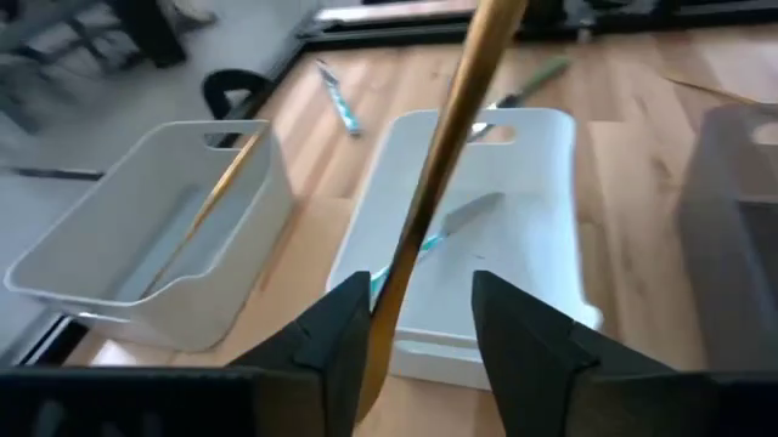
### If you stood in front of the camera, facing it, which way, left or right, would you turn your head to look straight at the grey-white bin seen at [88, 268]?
Right

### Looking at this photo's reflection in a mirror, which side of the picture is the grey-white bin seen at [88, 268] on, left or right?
Right

